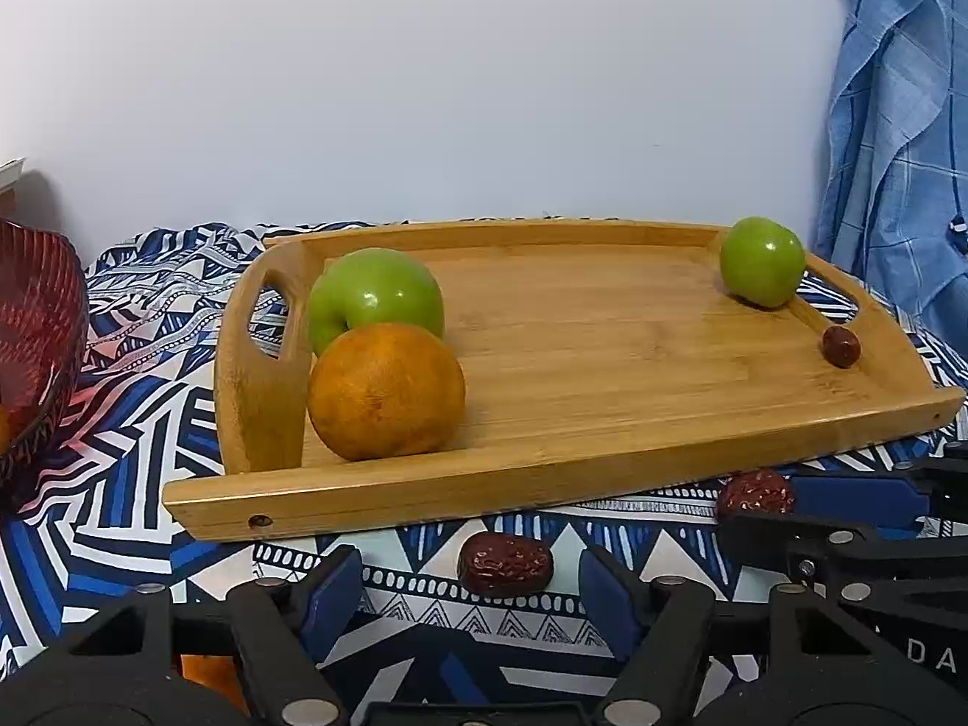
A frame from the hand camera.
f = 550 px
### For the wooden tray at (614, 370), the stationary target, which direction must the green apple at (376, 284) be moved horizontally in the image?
right

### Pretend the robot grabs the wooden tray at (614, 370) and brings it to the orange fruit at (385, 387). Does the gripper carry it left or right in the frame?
left

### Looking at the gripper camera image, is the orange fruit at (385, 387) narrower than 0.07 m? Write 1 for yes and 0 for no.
1

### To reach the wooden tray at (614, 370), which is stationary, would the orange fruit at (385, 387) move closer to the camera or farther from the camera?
farther

